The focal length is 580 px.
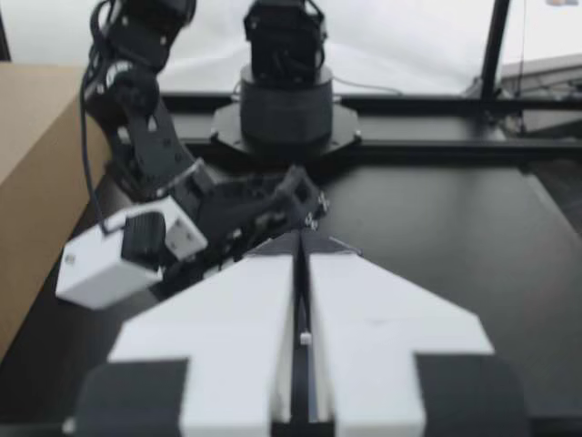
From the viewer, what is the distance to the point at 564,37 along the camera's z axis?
118.1 centimetres

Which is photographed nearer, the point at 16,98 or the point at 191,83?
the point at 16,98

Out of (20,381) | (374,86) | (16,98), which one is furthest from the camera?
(374,86)

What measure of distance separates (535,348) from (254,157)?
396 mm

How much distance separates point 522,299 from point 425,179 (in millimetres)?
225

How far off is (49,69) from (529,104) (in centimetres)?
67.7

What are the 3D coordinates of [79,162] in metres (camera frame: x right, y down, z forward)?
(-0.249, -0.058, 0.630)

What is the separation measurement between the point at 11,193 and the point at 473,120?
64.3cm

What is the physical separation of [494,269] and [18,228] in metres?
0.439

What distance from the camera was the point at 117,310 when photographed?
51.5 centimetres

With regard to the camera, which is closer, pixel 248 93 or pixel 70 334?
pixel 70 334

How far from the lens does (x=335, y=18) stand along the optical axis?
1012 millimetres

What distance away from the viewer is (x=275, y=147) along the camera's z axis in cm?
73.7

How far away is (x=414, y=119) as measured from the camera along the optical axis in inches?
34.14

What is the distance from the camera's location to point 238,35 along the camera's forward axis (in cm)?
106.8

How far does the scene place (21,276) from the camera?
1.627ft

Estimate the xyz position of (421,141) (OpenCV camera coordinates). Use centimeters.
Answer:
(15.0, -9.9, 77.3)

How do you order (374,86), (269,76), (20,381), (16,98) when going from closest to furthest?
(20,381), (16,98), (269,76), (374,86)

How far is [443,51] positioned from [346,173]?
36.2 centimetres

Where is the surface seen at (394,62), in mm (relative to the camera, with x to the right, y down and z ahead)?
(149, -268, 1016)

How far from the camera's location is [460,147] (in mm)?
766

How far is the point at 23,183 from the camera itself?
1.618ft

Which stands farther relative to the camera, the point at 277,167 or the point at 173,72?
the point at 173,72
